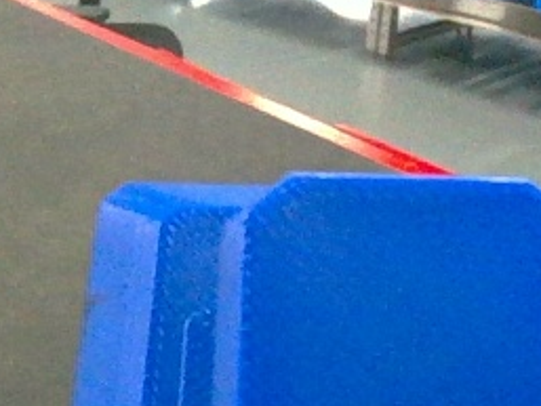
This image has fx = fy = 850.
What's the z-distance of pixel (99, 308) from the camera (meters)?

0.068

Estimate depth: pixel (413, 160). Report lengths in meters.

0.698

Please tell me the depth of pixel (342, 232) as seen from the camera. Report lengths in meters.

0.066

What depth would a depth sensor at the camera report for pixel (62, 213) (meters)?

0.594

